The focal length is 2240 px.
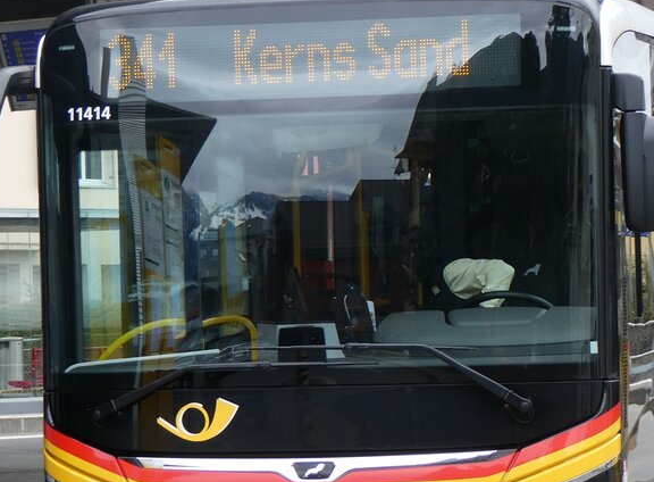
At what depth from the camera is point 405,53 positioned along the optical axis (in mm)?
9719

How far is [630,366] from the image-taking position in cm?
976

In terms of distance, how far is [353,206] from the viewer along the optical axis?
959 centimetres

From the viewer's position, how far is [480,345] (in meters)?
9.50

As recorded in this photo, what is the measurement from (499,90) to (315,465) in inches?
70.3

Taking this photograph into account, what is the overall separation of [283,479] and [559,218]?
5.27 feet

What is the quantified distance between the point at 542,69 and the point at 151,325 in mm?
2003

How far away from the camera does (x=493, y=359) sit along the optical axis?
9.47m

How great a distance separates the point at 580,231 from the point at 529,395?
0.73 meters

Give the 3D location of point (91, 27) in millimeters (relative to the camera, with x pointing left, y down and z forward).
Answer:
(1045, -945, 9924)

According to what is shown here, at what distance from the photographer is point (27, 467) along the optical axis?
22.0m

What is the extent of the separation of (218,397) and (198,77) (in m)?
1.40

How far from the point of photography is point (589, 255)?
9.51m

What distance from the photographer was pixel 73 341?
979 cm

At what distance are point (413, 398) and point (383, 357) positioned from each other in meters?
0.22

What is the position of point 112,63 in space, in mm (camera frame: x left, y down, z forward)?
(943, -784, 9865)

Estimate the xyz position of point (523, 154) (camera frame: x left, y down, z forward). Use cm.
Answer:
(-84, -37, 960)

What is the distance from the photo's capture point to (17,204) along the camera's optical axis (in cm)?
4994
